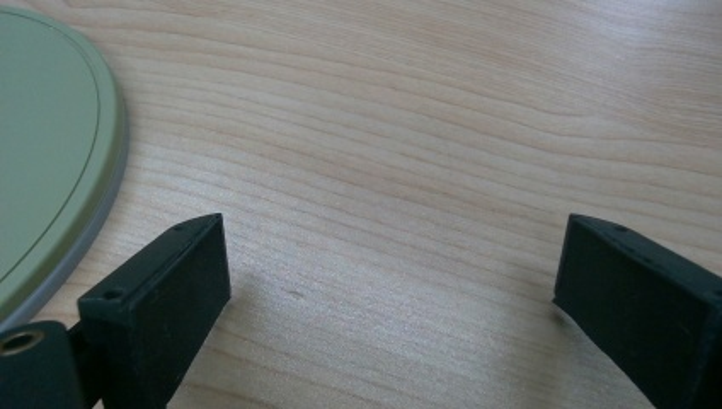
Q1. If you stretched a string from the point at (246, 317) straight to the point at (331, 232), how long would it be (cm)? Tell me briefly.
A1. 3.3 centimetres or so.

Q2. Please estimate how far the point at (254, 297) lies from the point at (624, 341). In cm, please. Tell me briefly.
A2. Close to 8.4 centimetres.

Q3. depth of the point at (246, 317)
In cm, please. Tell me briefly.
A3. 9.8 centimetres from the camera.

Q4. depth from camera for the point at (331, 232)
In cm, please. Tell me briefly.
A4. Around 11.0 centimetres.

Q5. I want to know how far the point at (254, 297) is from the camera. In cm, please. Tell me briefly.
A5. Close to 10.0 centimetres.

